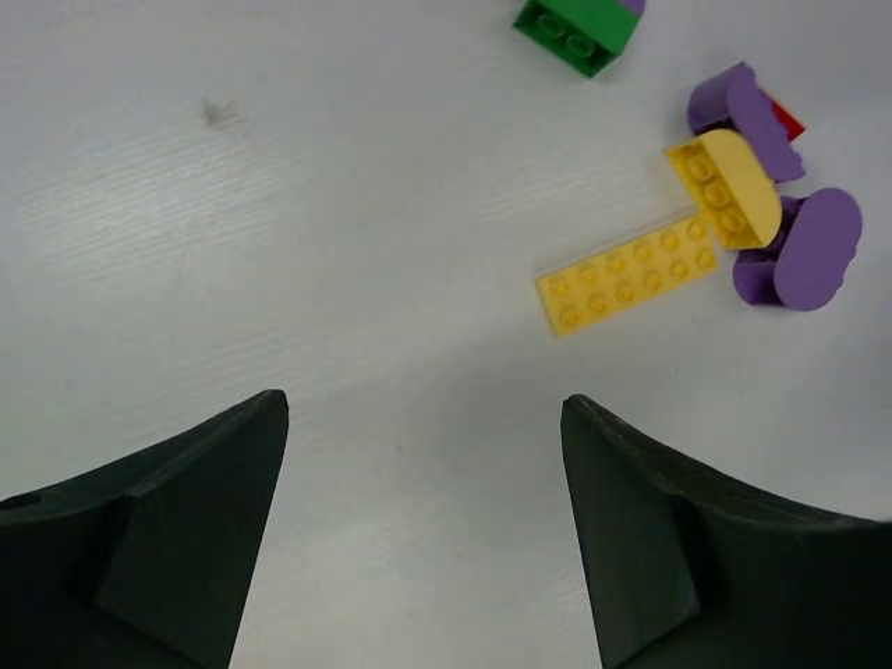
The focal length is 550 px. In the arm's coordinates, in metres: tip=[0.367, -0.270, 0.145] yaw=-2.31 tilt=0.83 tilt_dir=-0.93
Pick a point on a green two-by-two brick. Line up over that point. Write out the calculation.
Green two-by-two brick: pixel (587, 34)
Spot straight below the gripper: (379, 360)
Error right in the image ≈ 0.086 m
Error up in the image ≈ 0.146 m
Image right, in the arm's axes = (cos(yaw), sin(yaw)) = (cos(-2.31), sin(-2.31)) = (-0.674, -0.739)
Image up, in the arm's axes = (-sin(yaw), cos(yaw)) = (0.739, -0.674)
Move = error right · image right + error up · image up = 0.086 · (-0.674, -0.739) + 0.146 · (0.739, -0.674) = (0.050, -0.162) m
Target = tip + move = (0.367, -0.270) + (0.050, -0.162) = (0.417, -0.432) m
Distance to move = √(0.050² + (-0.162)²) = 0.170 m
Lined up already (within 0.02 m)? 0.170 ≥ 0.02, so no
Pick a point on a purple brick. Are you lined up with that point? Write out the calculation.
Purple brick: pixel (797, 272)
Spot straight below the gripper: (379, 360)
Error right in the image ≈ 0.201 m
Error up in the image ≈ 0.045 m
Image right, in the arm's axes = (cos(yaw), sin(yaw)) = (cos(-2.31), sin(-2.31)) = (-0.674, -0.739)
Image up, in the arm's axes = (-sin(yaw), cos(yaw)) = (0.739, -0.674)
Move = error right · image right + error up · image up = 0.201 · (-0.674, -0.739) + 0.045 · (0.739, -0.674) = (-0.102, -0.179) m
Target = tip + move = (0.367, -0.270) + (-0.102, -0.179) = (0.265, -0.449) m
Distance to move = √((-0.102)² + (-0.179)²) = 0.206 m
Lined up (within 0.02 m)? 0.206 ≥ 0.02, so no
